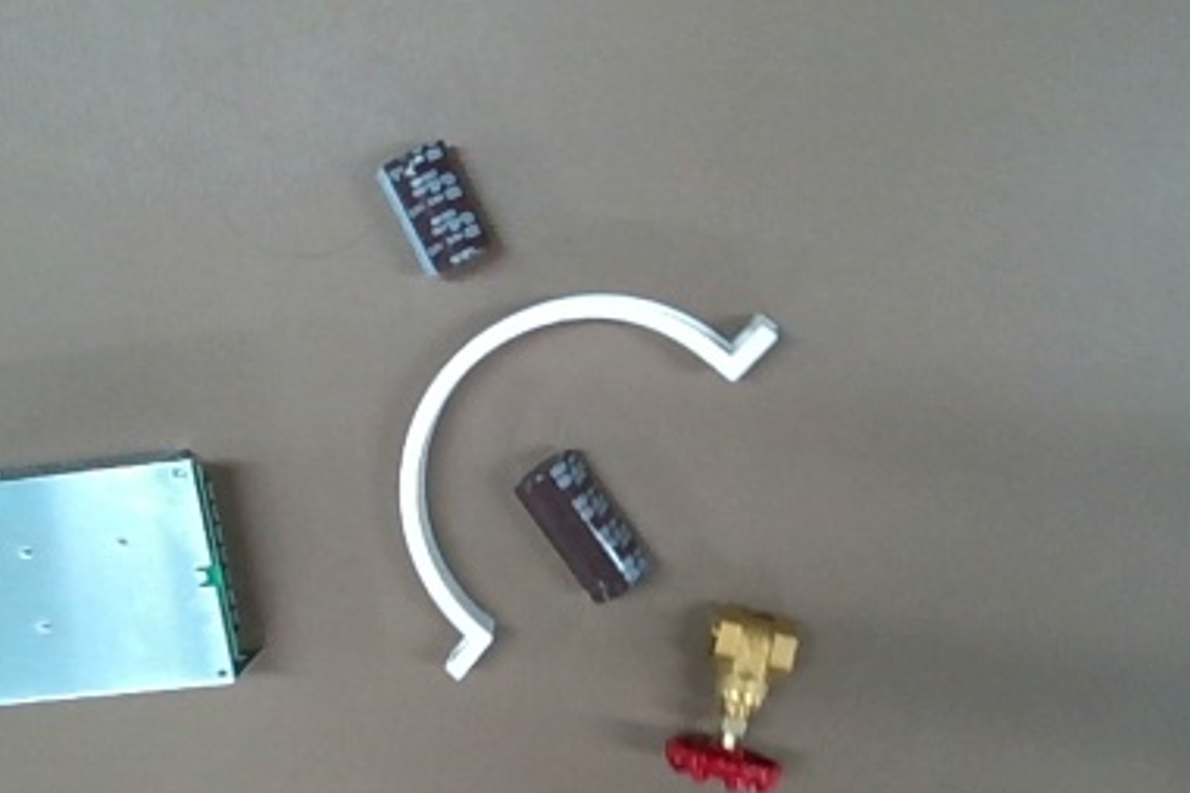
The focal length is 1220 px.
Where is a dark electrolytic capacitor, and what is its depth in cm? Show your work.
Location: (573, 507)
Edge pixels: (541, 462), (627, 589)
Apparent span = √((627 − 541)² + (589 − 462)²) = 153 px
Physical span ≈ 6.4 cm
Depth = focal length × physical span / apparent span = 1220 × 6.4 / 153 = 51.0 cm
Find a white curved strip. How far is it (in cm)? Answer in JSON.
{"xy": [726, 357], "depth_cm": 48.2}
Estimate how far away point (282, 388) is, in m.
0.520
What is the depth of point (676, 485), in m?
0.521
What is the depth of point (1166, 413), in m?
0.500
